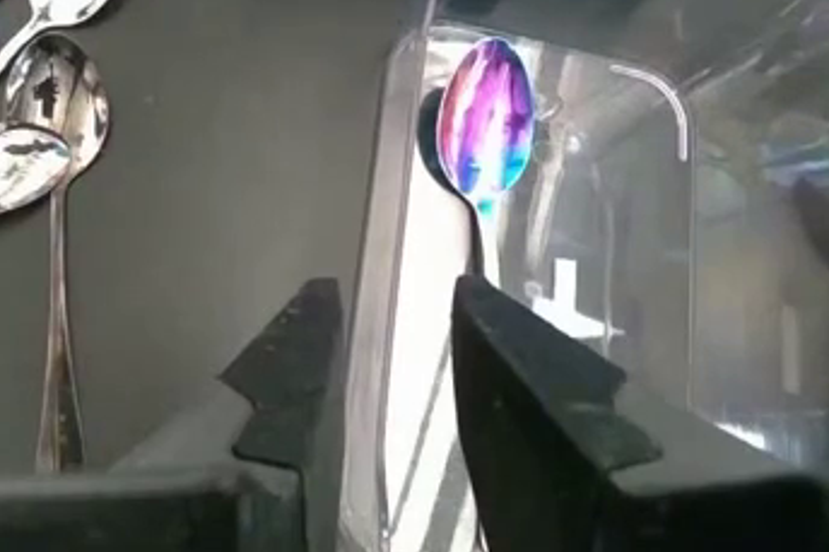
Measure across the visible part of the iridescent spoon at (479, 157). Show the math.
Real size: about 3.7 cm
Endpoints: (437, 147), (524, 168)
Size in pixels = sqrt((524 - 437)^2 + (168 - 147)^2) = 89 px
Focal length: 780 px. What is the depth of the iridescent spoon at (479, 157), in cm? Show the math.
Distance from the camera = focal length * real size / size in pixels = 780 * 3.7 / 89 = 32.4 cm
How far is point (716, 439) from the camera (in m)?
0.06
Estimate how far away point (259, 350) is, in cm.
8.2
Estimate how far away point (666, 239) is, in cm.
34.7
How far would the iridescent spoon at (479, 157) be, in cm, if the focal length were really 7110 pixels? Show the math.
Distance from the camera = focal length * real size / size in pixels = 7110 * 3.7 / 89 = 295.6 cm
